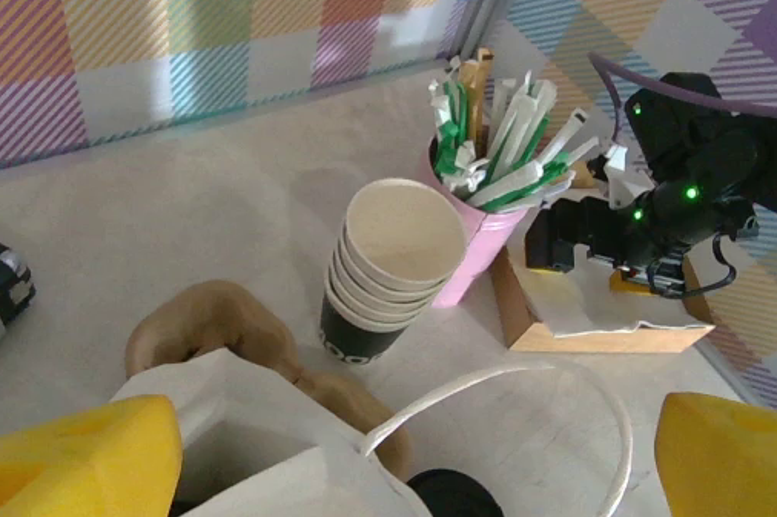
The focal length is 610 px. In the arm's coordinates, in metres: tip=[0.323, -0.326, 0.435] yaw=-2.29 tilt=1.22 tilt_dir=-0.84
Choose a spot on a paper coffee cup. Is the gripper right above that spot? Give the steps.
Paper coffee cup: pixel (395, 252)
Going straight down, the gripper lands: below the image
Gap right in the image ≈ 0.063 m
Gap up in the image ≈ 0.228 m
Image right, in the arm's axes = (cos(yaw), sin(yaw)) = (cos(-2.29), sin(-2.29)) = (-0.659, -0.752)
Image up, in the arm's axes = (-sin(yaw), cos(yaw)) = (0.752, -0.659)
Move = gap right * image right + gap up * image up = 0.063 * (-0.659, -0.752) + 0.228 * (0.752, -0.659) = (0.130, -0.198) m
Target = tip + move = (0.323, -0.326) + (0.130, -0.198) = (0.453, -0.524) m
Length of the move = sqrt(0.130^2 + (-0.198)^2) = 0.237 m
Lined up (within 0.02 m)? 0.237 >= 0.02, so no
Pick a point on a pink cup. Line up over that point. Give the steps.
Pink cup: pixel (479, 256)
Going straight down, the gripper lands: below the image
Gap right in the image ≈ 0.157 m
Gap up in the image ≈ 0.289 m
Image right, in the arm's axes = (cos(yaw), sin(yaw)) = (cos(-2.29), sin(-2.29)) = (-0.659, -0.752)
Image up, in the arm's axes = (-sin(yaw), cos(yaw)) = (0.752, -0.659)
Move = gap right * image right + gap up * image up = 0.157 * (-0.659, -0.752) + 0.289 * (0.752, -0.659) = (0.114, -0.309) m
Target = tip + move = (0.323, -0.326) + (0.114, -0.309) = (0.437, -0.635) m
Length of the move = sqrt(0.114^2 + (-0.309)^2) = 0.329 m
Lined up already (within 0.02 m)? 0.329 >= 0.02, so no
